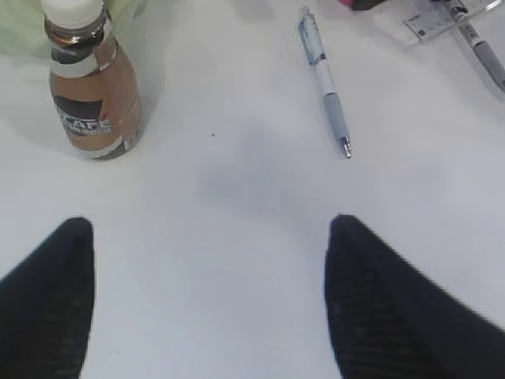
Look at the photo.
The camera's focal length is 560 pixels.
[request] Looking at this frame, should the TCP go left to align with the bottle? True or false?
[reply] true
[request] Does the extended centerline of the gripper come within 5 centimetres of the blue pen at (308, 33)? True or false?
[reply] false
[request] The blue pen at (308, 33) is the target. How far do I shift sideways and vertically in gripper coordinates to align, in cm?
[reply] Right: 8.9 centimetres / down: 4.0 centimetres.
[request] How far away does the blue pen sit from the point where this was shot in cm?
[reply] 48.1 centimetres.
